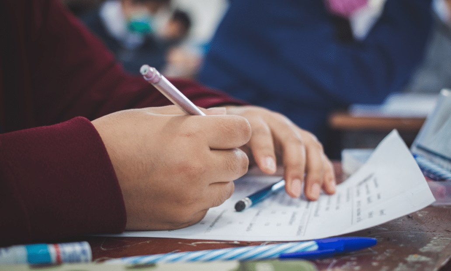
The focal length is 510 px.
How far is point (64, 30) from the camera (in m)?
0.585
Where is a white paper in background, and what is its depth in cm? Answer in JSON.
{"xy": [325, 213], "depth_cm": 36.1}
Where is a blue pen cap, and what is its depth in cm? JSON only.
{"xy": [345, 243], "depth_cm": 28.8}
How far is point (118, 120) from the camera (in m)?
0.326
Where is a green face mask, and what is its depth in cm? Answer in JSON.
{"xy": [141, 24], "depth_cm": 200.3}
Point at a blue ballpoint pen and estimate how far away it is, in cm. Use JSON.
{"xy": [261, 251], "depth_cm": 27.5}
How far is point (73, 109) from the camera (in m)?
0.542
